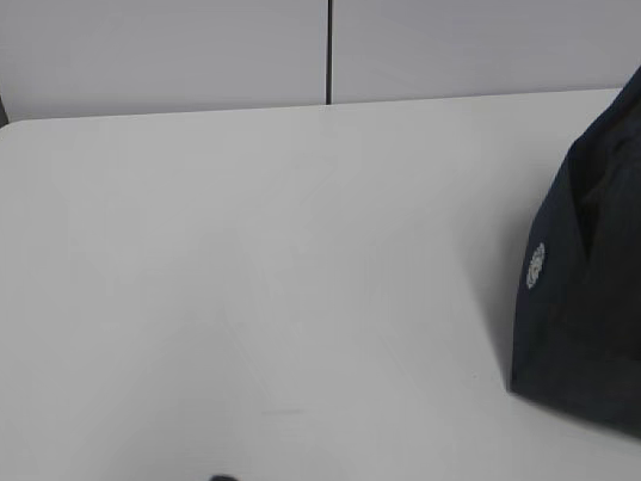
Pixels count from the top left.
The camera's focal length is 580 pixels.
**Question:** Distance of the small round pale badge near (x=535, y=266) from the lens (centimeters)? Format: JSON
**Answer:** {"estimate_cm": 41}

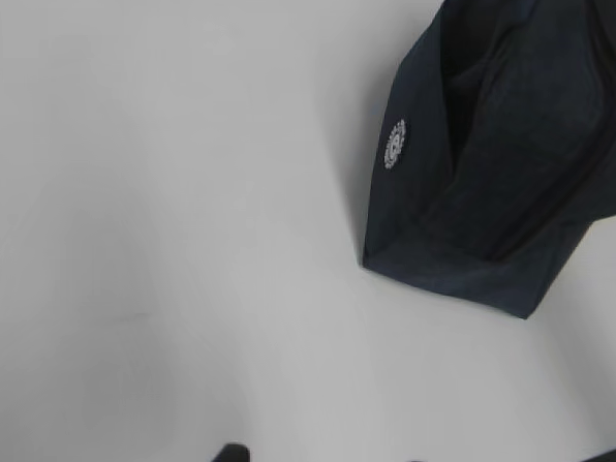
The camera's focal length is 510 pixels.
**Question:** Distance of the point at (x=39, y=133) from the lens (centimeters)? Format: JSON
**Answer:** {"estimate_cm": 39}

